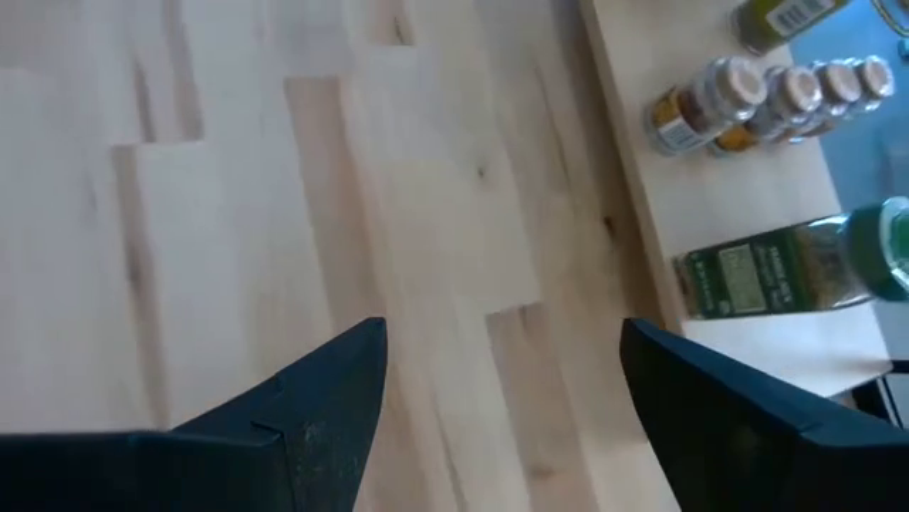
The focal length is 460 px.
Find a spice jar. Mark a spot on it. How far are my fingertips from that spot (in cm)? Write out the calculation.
Where the fingertips would meet: pixel (507, 336), depth ≈ 10.9 cm
Spice jar: pixel (702, 107), depth ≈ 26.4 cm
Forward = object depth - fingertip depth = 26.4 - 10.9 = 15.5 cm
Right of the fingertips ≈ 12.8 cm
Down from the fingertips ≈ -10.5 cm
Distance = √(forward² + right² + down²) = √(15.5² + 12.8² + (-10.5)²) = 22.7 cm
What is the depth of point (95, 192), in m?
0.218
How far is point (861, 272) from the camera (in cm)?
19.6
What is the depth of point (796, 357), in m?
0.309
